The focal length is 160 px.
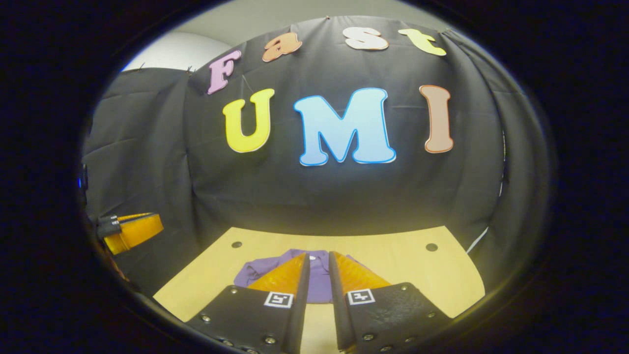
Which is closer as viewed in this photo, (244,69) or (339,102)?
(339,102)

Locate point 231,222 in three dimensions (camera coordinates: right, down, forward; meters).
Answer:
(-0.517, 0.293, 0.852)

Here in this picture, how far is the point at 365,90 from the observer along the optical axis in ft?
1.591

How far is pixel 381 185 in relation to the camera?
58.1cm

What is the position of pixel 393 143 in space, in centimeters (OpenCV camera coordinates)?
(29.8, -16.0, 52.1)

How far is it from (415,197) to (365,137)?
0.366 m

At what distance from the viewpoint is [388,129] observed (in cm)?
50.9

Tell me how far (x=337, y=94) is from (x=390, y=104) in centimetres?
21.2

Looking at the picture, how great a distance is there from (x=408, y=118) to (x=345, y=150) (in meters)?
0.297

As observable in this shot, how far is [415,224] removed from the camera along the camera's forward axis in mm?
616

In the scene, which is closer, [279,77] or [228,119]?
[279,77]

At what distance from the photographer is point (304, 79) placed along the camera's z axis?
548 millimetres

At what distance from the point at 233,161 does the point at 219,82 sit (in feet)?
2.031

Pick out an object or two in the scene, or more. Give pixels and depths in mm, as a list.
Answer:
- table [393, 265]: 442 mm

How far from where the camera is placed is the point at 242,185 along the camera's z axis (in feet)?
2.454

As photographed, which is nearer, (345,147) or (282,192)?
(345,147)

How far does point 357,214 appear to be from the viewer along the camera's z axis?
63.9 cm

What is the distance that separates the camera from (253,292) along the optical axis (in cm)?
6.7
